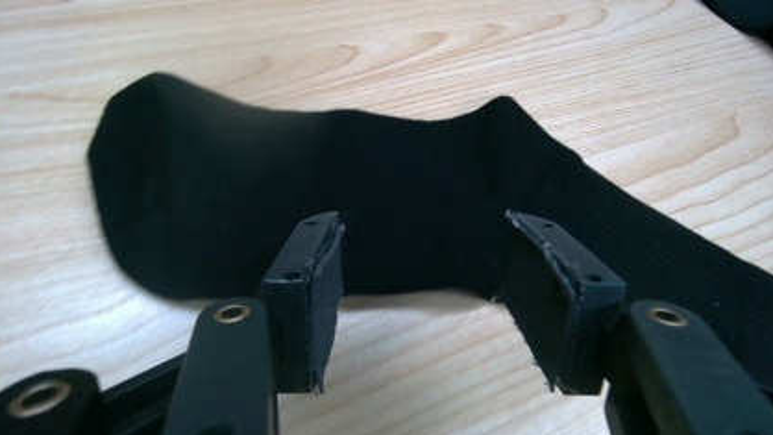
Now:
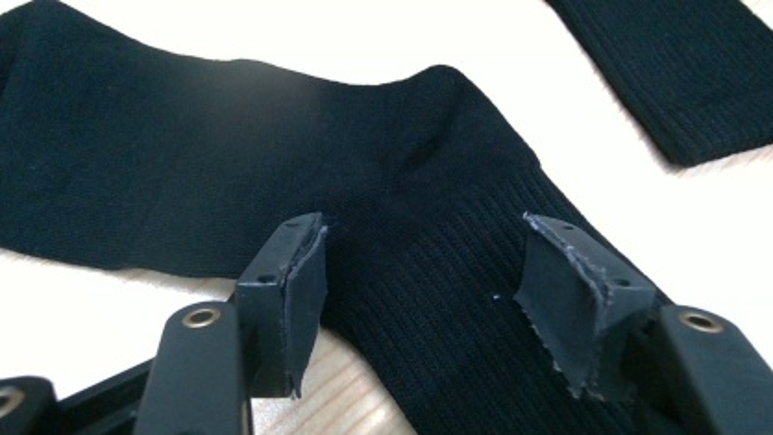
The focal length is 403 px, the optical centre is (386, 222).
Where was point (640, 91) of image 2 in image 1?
out of view
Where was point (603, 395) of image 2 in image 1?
on the gripper
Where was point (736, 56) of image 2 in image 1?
out of view
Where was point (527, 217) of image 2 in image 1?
on the gripper
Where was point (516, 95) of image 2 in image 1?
out of view
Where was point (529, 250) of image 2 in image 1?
on the gripper
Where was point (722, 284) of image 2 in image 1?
out of view
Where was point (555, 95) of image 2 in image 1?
out of view
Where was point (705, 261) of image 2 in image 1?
out of view
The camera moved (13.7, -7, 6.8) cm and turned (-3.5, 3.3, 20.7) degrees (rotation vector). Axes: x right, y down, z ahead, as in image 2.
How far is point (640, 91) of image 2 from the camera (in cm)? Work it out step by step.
In image 1: out of view, so can't triangulate
Estimated depth: about 14.0 cm
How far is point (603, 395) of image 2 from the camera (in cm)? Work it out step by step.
In image 1: it moves with the camera, so can't triangulate
Estimated depth: about 7.1 cm
